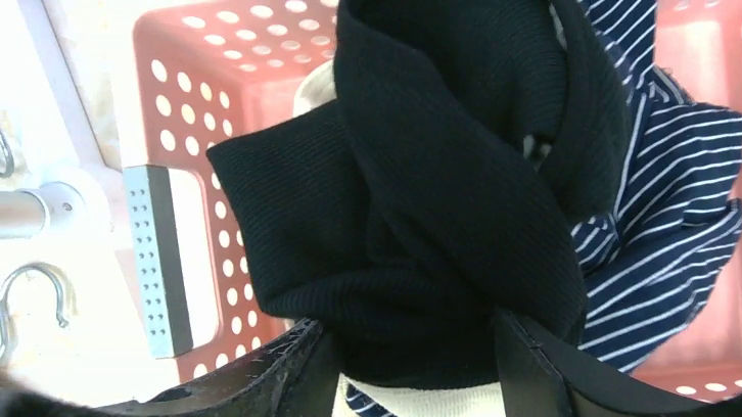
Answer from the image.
Prompt: Compared with the navy-striped underwear @ (664, 235), which side edge of the frame is the bunched black underwear @ (429, 194) closer to, left or right?
Response: Left

Prompt: To slide the beige waistband @ (439, 406) away from the navy-striped underwear @ (664, 235), which way should I push it, right or left, from the camera's view?
Response: Left

